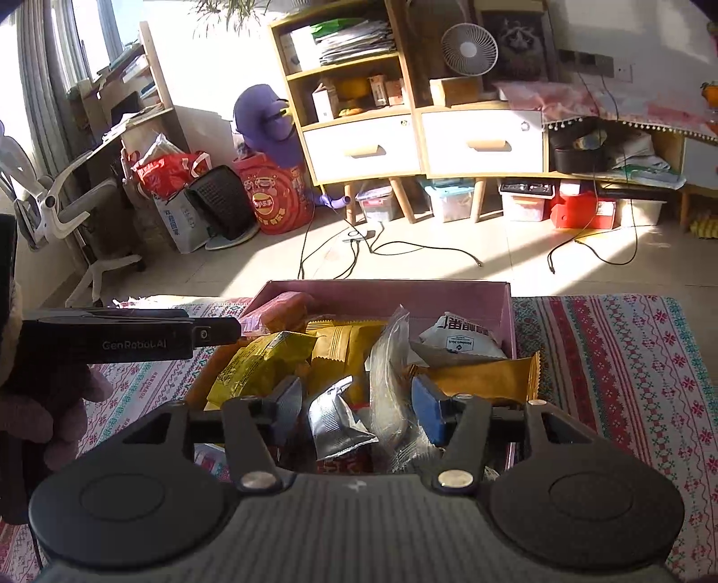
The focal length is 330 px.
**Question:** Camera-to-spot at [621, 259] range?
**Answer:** 769 millimeters.

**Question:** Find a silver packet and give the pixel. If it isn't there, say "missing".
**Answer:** [337, 422]

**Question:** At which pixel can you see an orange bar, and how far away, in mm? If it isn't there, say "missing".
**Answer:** [480, 377], 202 millimeters

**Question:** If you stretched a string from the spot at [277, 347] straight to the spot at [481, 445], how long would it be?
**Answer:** 178 millimeters.

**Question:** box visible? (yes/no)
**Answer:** Yes.

